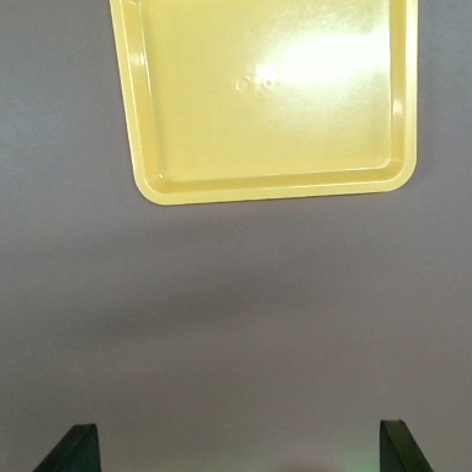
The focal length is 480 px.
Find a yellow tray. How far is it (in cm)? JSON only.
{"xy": [270, 69], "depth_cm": 55.1}
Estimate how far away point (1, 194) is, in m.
0.61
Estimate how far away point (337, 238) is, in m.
0.60
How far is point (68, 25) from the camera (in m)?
0.55
